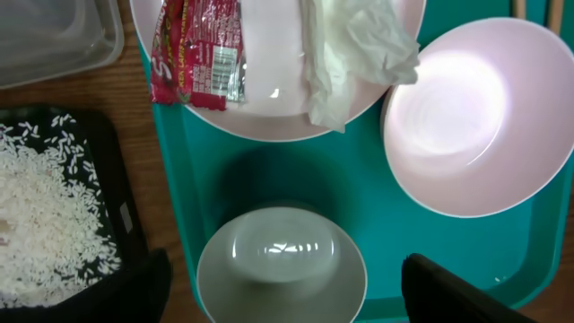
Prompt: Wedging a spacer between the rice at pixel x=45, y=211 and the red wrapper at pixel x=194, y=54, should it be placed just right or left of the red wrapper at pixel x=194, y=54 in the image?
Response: Left.

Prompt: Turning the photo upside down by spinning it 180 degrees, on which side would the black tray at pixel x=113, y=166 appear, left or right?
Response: Right.

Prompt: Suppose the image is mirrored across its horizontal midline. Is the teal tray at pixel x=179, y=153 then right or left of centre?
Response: Left.

